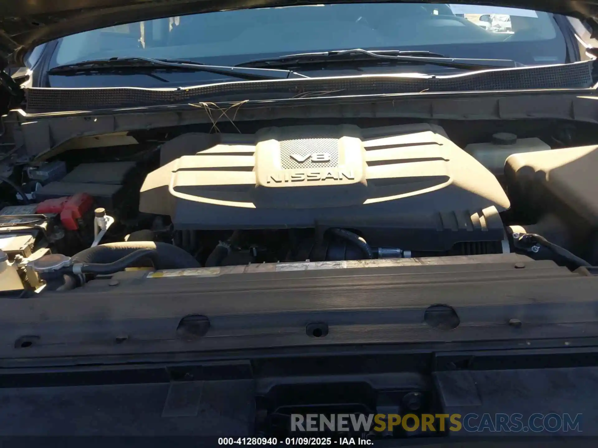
(1) Given the upper radiator hose at <127, 251> and the wiper blade at <381, 55>, return the one farther from the camera. Answer in a sentence.
Solution: Between the upper radiator hose at <127, 251> and the wiper blade at <381, 55>, the greater distance from the camera belongs to the wiper blade.
(2) For a 0.02 meters opening, is the upper radiator hose at <127, 251> narrow enough?
Solution: no
(3) Find the distance between the black plastic engine cover at <331, 183> and the camera. Answer in a sentence.
Solution: The camera sees the black plastic engine cover at <331, 183> at a depth of 1.46 meters.
(4) How far into the scene is the red battery terminal cover at <67, 208>, counting from the camera? Answer in a sentence.
Solution: The depth of the red battery terminal cover at <67, 208> is 1.61 meters.
(5) How distant is the upper radiator hose at <127, 251> from the black plastic engine cover at <331, 183>? Answer in a sentence.
Solution: From the black plastic engine cover at <331, 183> to the upper radiator hose at <127, 251> it is 0.41 meters.
